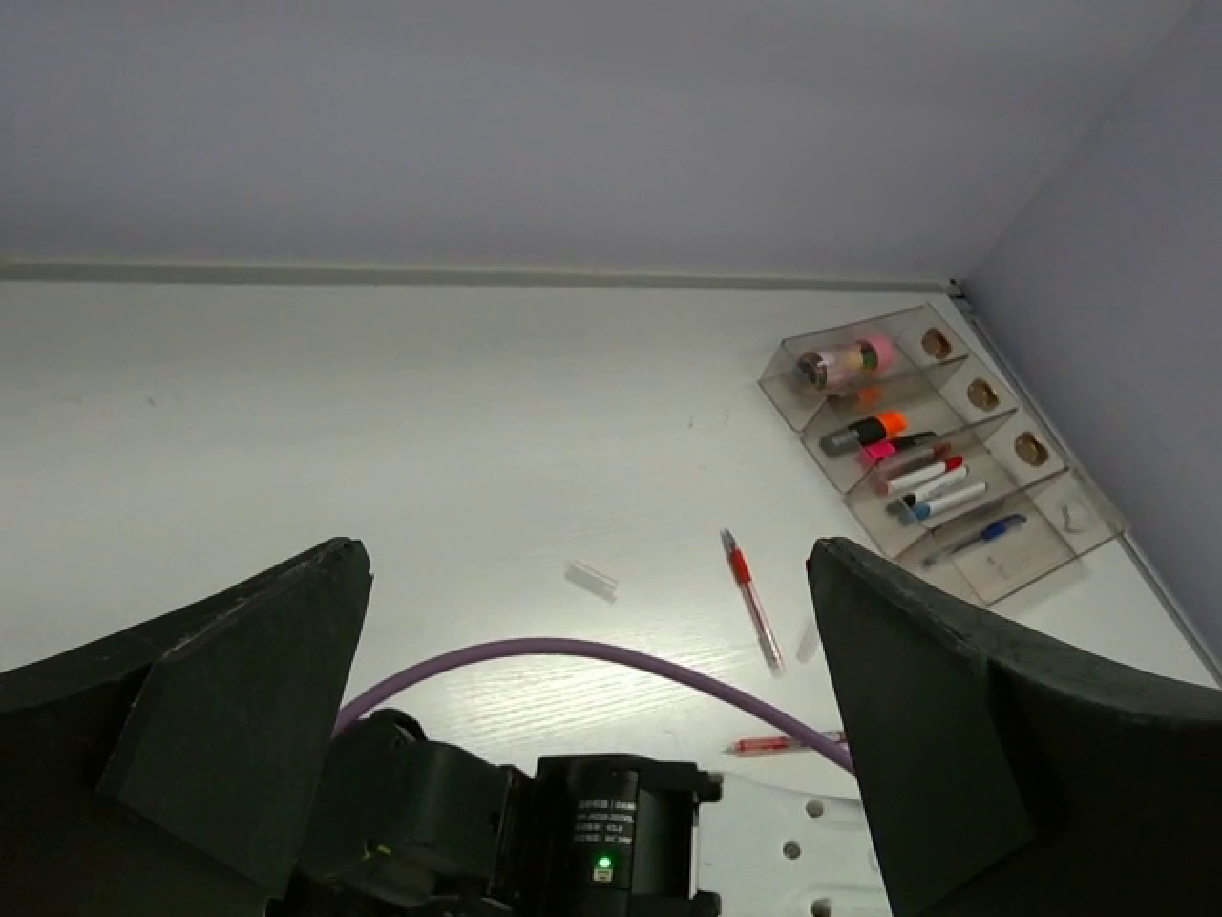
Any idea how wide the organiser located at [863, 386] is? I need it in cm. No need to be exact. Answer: Roughly 32 centimetres.
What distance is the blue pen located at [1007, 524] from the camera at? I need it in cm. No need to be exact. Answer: Somewhere near 76 centimetres.
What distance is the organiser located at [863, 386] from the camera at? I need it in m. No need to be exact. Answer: It's 0.79 metres away.
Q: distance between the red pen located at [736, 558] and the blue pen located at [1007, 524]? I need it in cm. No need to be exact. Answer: They're about 32 centimetres apart.
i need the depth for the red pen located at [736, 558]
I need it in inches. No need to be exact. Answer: The camera is 25 inches from the red pen located at [736, 558].
